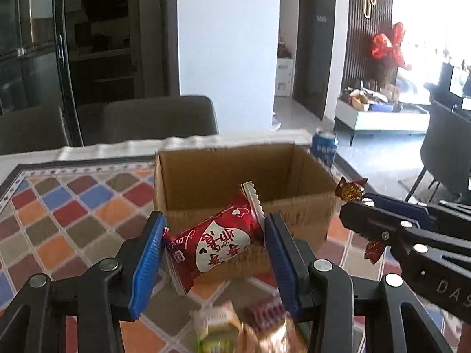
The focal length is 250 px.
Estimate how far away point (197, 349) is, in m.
0.243
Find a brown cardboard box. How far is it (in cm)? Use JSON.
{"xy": [196, 183], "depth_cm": 40.6}
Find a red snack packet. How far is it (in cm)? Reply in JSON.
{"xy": [225, 234], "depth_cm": 10.4}
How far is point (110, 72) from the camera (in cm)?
303.5
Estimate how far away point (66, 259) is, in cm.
34.8
